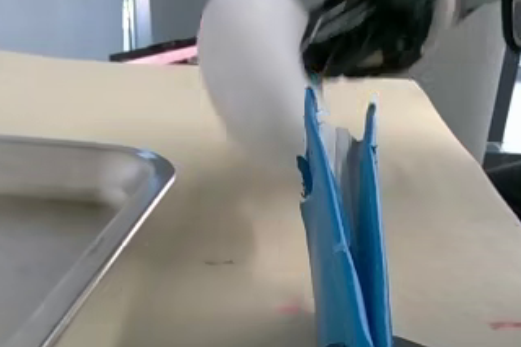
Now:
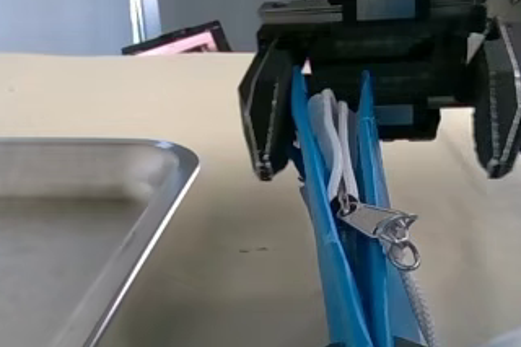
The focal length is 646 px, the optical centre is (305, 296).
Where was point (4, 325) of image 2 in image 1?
out of view
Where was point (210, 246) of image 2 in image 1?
[178, 257]
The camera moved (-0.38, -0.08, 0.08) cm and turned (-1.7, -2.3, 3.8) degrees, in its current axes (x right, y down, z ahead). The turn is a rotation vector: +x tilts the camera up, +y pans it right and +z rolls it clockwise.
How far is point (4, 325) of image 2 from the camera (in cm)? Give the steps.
Match in image 1: out of view, so can't triangulate
Depth by eye ≈ 23.5 cm
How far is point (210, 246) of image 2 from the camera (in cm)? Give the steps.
Match in image 1: (178, 257)
Lens distortion: small
With the camera's turn undone = (178, 257) rotated by (1.7, 2.3, -3.8) degrees = (202, 246)
Parallax in x = 202 - 210 = -8 px, too small to triangulate
Depth by eye ≈ 27.6 cm
